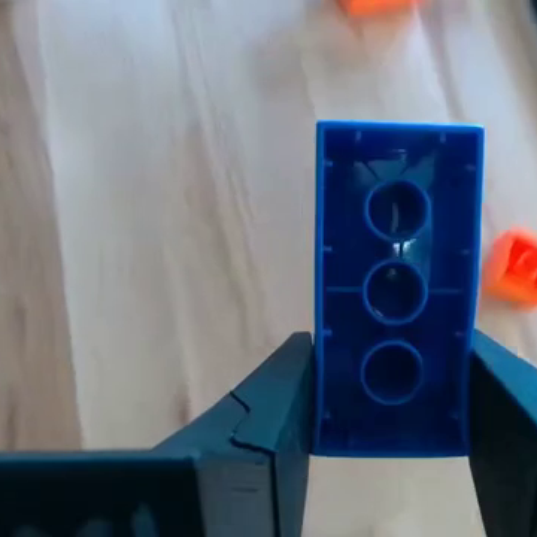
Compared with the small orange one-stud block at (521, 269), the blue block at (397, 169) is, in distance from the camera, closer.
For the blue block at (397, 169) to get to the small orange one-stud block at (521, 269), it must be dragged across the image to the right.
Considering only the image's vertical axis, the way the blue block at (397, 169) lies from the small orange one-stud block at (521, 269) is up.
